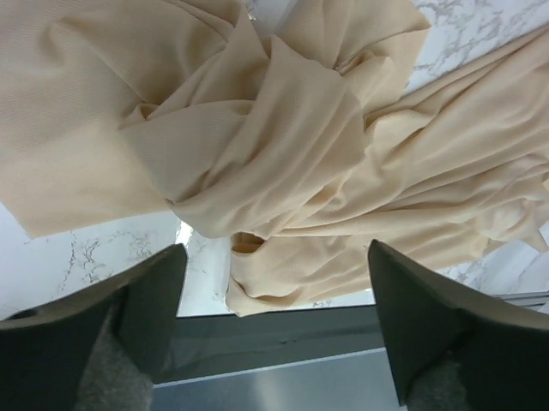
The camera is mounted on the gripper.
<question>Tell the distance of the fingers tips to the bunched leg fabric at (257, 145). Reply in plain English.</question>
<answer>It's 4.7 cm.</answer>
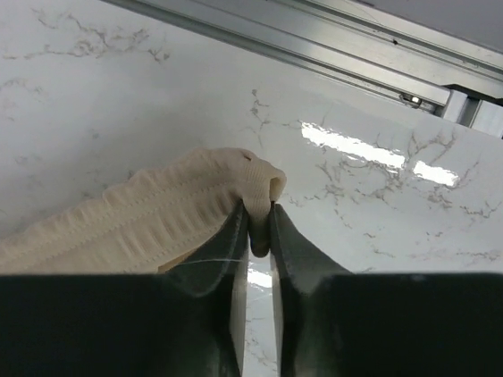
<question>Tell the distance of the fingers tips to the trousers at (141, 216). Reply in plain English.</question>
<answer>It's 6.4 cm.</answer>
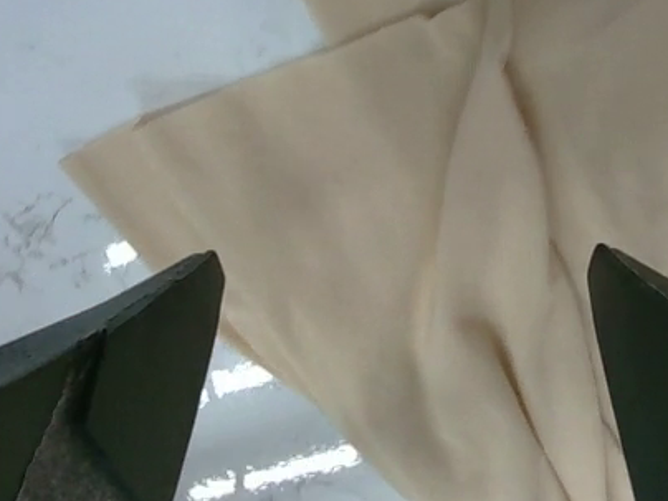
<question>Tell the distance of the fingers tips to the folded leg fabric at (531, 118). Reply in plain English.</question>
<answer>It's 8.9 cm.</answer>
